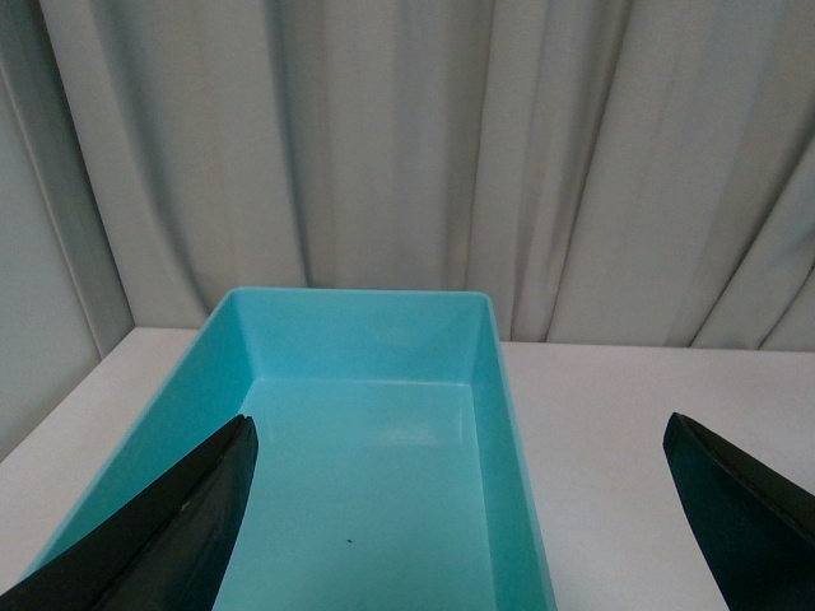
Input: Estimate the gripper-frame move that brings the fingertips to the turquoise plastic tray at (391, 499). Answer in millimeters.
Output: It's 21 millimeters left, 250 millimeters down and 189 millimeters forward.
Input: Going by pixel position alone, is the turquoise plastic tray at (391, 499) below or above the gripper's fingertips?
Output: The turquoise plastic tray at (391, 499) appears below the gripper's fingertips in the photo.
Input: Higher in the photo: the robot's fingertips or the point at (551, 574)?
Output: The robot's fingertips are higher in the photo.
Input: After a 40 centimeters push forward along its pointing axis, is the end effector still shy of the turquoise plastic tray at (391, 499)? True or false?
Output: false
